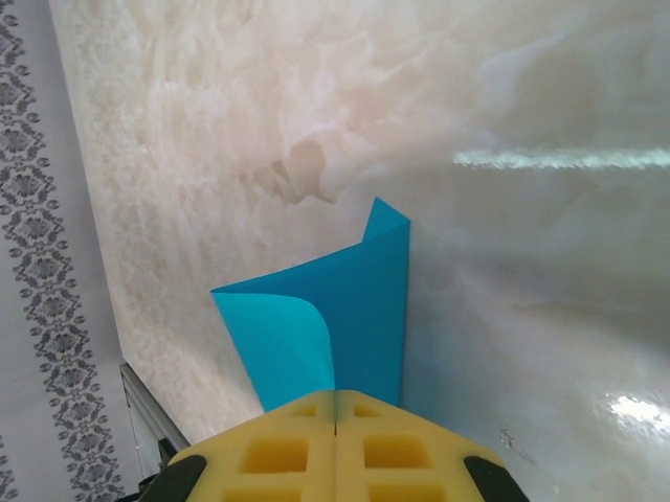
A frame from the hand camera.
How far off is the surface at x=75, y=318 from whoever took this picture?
Approx. 61.3 cm
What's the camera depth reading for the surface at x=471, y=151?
Approx. 11.6 cm
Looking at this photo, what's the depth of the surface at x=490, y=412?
Approx. 12.9 cm
